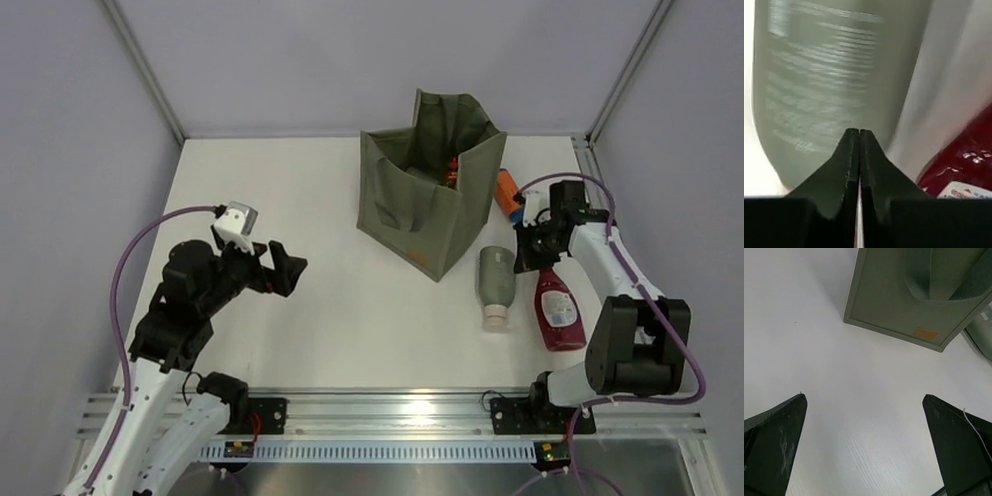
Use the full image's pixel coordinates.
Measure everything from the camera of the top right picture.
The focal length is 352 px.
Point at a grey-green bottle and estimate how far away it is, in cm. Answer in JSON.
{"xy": [832, 41], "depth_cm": 16.3}
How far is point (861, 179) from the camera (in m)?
0.093
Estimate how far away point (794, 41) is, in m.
0.168
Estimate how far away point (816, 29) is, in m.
0.162
